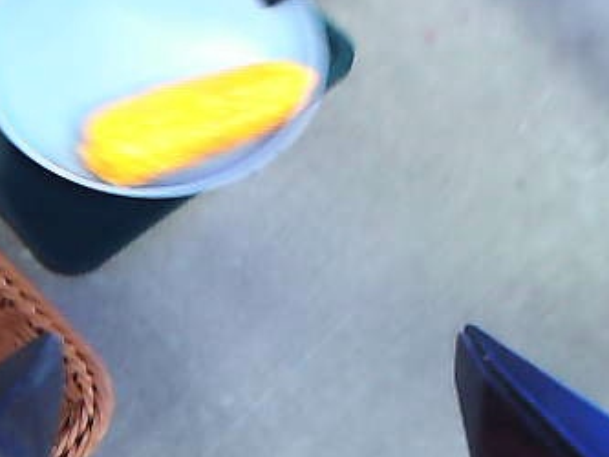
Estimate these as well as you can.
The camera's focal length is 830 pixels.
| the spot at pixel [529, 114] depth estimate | 0.611 metres. |
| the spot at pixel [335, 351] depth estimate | 0.499 metres. |
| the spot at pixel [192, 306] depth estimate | 0.494 metres. |
